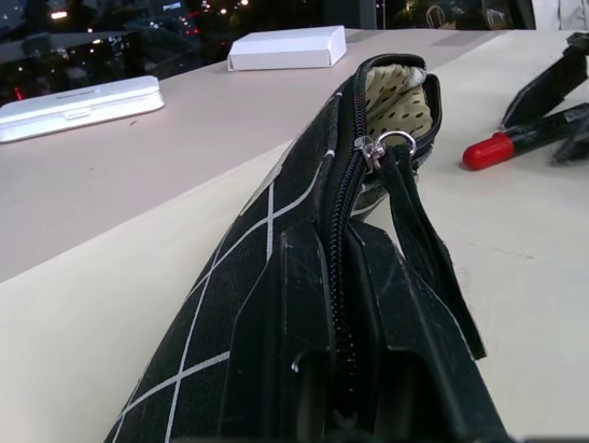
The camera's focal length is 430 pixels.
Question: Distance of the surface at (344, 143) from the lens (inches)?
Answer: about 4.4 in

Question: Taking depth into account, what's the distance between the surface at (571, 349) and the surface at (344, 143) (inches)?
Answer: about 4.8 in

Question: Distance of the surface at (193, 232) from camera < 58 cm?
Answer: yes

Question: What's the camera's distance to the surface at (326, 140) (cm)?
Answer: about 12.2 cm

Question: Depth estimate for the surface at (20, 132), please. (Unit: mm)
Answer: about 496 mm

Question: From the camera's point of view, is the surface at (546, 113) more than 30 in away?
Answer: no

